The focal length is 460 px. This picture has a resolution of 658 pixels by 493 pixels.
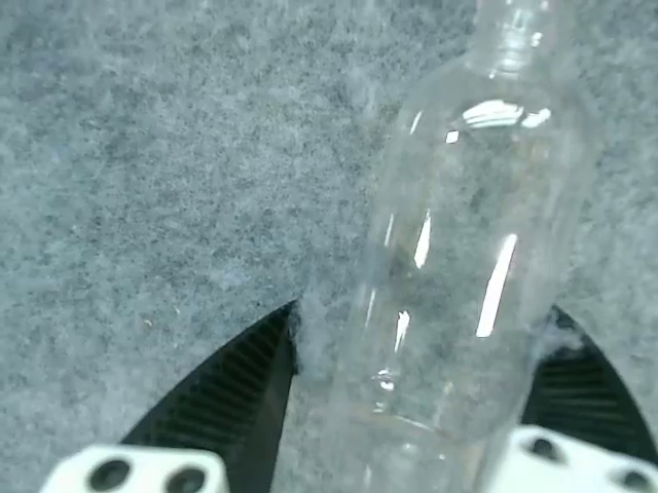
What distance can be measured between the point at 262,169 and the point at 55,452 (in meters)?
0.11

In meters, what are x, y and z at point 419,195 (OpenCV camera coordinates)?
(0.024, -0.013, 0.119)

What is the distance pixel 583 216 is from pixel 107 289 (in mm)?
130

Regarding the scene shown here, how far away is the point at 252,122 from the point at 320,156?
0.02 m

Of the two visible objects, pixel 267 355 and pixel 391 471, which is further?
pixel 391 471

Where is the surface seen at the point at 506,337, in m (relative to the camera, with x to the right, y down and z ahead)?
(0.045, 0.023, 0.117)

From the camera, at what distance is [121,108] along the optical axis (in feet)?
0.42

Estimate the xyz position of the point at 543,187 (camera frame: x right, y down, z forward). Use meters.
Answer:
(0.053, -0.015, 0.115)

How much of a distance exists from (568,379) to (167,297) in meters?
0.10

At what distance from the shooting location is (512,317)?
0.12m

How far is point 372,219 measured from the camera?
0.401 ft

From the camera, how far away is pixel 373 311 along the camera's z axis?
125 mm

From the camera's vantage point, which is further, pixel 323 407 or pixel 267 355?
pixel 323 407

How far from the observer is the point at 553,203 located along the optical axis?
11.5 centimetres

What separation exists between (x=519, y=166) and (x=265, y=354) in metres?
0.08

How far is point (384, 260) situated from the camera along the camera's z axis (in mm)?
123

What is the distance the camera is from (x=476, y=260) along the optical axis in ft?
0.38

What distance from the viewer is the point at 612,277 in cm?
11.7

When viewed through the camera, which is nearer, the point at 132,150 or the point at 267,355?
the point at 267,355

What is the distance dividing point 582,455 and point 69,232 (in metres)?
0.14

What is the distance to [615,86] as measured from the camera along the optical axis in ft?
0.36
